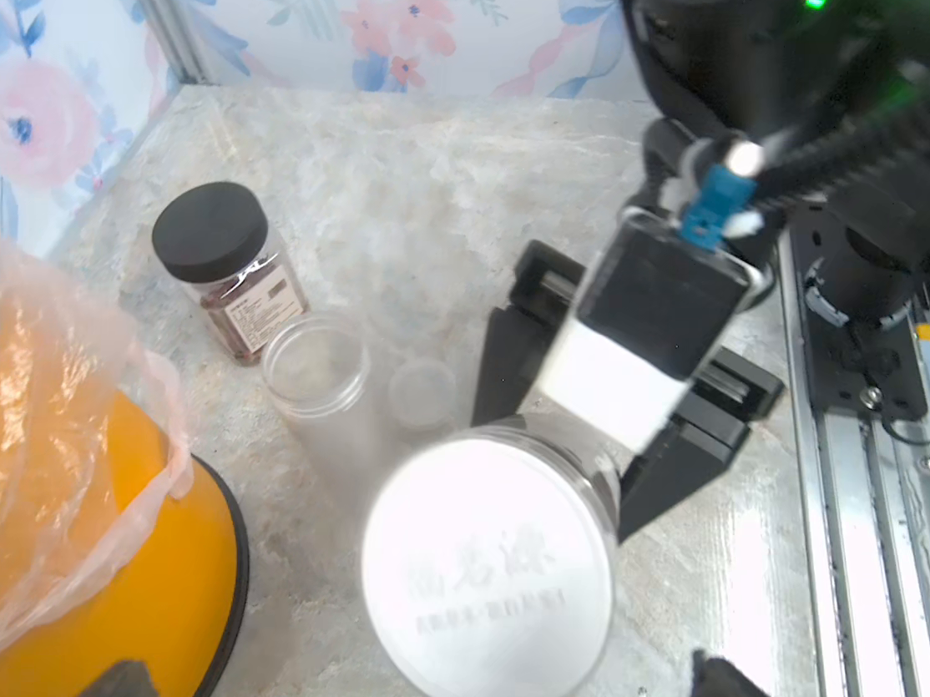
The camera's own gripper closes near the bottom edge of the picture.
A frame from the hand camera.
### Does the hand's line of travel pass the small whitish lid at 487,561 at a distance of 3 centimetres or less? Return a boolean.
true

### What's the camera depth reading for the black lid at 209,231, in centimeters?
roughly 41.8 centimetres

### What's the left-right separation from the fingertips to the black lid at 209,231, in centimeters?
16.0 centimetres to the left

